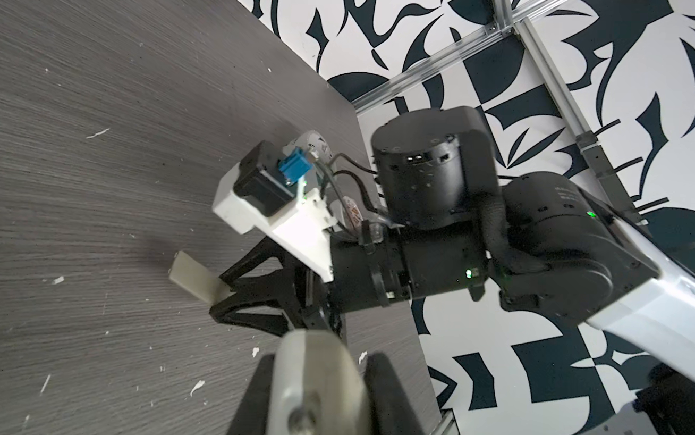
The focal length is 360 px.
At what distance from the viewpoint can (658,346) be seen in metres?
0.27

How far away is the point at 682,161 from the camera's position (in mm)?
697

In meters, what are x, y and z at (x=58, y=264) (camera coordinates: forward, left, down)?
(0.231, 0.195, 0.029)

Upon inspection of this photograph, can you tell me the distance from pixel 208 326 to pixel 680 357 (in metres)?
0.36

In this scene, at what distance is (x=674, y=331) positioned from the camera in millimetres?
257

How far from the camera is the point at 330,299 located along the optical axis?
26.0 cm

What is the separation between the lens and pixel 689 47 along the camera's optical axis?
0.71 meters

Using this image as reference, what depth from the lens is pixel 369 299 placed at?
0.855 feet

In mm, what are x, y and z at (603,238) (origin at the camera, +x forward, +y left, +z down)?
(215, -143, 10)

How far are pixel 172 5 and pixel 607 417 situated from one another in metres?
0.94

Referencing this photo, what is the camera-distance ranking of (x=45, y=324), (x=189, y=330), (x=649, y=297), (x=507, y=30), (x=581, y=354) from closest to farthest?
(x=45, y=324), (x=649, y=297), (x=189, y=330), (x=581, y=354), (x=507, y=30)

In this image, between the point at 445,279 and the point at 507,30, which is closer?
the point at 445,279

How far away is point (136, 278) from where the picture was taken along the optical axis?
0.28 meters

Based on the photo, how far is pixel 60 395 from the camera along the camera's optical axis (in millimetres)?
218

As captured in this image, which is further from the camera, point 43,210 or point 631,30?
point 631,30

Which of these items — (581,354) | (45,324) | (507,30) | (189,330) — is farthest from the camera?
(507,30)

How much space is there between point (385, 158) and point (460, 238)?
0.250ft

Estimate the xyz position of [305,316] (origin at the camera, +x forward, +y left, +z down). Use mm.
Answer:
(230, 27, 57)

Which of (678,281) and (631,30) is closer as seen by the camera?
(678,281)

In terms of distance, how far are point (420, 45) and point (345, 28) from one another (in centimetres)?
22.2

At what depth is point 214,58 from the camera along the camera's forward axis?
45.5 cm

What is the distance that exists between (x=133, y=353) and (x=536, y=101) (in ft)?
2.85

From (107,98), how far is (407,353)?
0.64 m
